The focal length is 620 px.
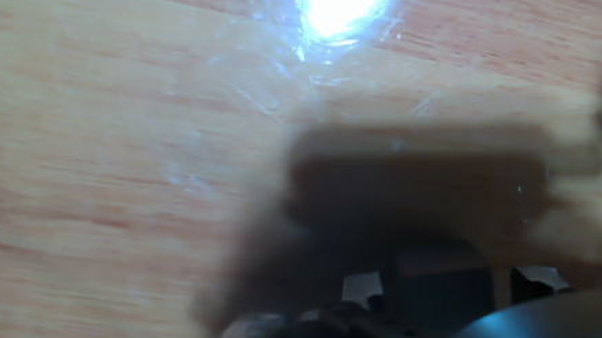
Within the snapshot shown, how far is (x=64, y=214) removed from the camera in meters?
0.232

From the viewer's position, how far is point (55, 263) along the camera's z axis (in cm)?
23.5

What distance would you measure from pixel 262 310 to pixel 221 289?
0.017 metres

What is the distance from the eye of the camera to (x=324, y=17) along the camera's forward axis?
0.218 meters

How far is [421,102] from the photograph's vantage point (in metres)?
0.222

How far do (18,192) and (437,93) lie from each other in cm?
15.6

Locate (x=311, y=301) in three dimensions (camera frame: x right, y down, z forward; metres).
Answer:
(0.004, 0.050, 0.235)

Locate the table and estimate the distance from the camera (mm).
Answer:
(56, 101), 226 mm

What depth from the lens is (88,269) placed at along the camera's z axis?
0.235m

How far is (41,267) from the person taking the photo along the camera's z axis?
23.6 cm

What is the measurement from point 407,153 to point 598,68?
0.248 ft

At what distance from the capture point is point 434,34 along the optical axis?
0.218 m

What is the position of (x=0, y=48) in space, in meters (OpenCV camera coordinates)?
(-0.105, -0.043, 0.223)

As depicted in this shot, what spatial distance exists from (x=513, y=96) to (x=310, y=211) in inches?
3.38

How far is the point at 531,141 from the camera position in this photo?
8.76 inches
